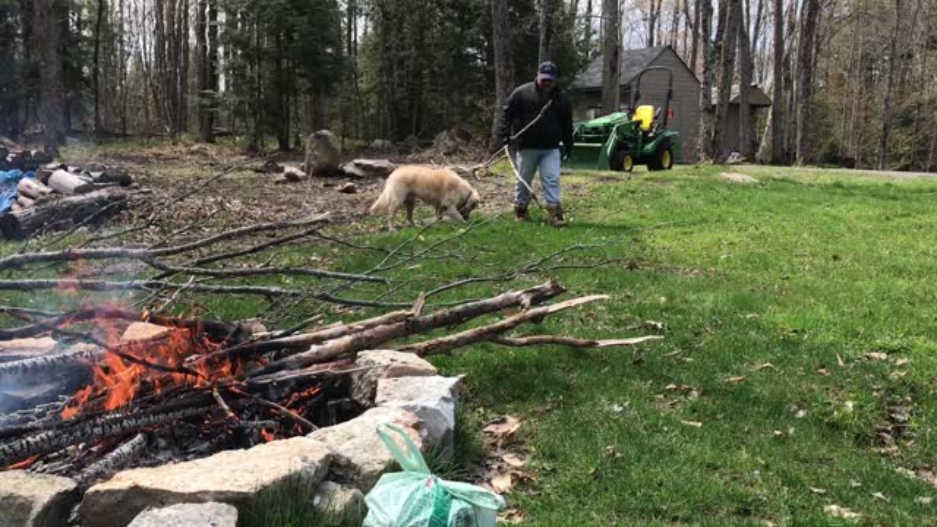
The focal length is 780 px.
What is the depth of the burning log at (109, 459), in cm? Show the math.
Edge pixels: (78, 483), (149, 437)
Real size ≈ 37.4 cm
Size in the image = √((149 - 78)² + (483 - 437)²) = 85 px
Distance = focal length · real size / size in the image = 780 · 37.4 / 85 = 343.2 cm
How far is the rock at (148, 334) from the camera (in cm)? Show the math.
Edge pixels: (121, 334), (171, 330)
Real size ≈ 26.2 cm
Size in the image = √((171 - 121)² + (334 - 330)²) = 50 px
Distance = focal length · real size / size in the image = 780 · 26.2 / 50 = 408.7 cm
